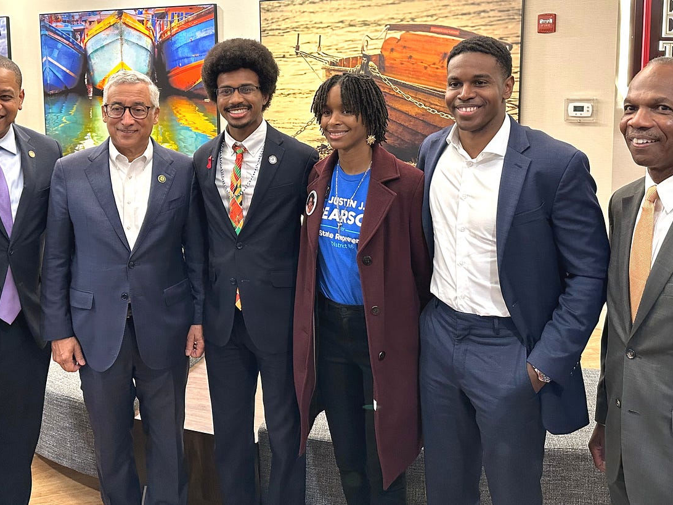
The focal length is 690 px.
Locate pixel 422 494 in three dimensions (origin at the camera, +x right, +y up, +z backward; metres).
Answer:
(0.32, -0.91, -2.60)

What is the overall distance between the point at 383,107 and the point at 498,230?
56 centimetres

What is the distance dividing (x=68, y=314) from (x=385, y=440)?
1139 mm

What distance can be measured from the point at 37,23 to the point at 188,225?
5604mm

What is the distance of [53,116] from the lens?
6.92 meters

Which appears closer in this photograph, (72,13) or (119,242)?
(119,242)

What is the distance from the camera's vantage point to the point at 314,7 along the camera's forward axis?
19.5ft

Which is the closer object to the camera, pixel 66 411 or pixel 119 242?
pixel 119 242

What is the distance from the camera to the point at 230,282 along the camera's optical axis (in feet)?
7.63

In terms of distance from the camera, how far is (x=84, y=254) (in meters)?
2.28

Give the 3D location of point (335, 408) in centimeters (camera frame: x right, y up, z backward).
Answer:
(0, -52, -228)

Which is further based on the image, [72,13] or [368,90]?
[72,13]

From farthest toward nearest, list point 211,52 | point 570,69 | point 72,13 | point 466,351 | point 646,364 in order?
1. point 72,13
2. point 570,69
3. point 211,52
4. point 466,351
5. point 646,364

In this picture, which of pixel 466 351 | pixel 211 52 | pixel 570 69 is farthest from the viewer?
pixel 570 69

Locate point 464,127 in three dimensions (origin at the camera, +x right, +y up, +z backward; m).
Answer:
(0.37, 0.36, -1.98)

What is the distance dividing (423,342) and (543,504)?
943 mm

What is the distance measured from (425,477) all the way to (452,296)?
26.8 inches

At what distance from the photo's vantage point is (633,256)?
175cm

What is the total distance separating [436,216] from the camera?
2.07 m

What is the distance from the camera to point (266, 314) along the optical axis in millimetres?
2322

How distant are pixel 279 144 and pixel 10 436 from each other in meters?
1.39

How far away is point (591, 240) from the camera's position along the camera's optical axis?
188 cm

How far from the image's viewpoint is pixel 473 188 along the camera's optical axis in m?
1.98
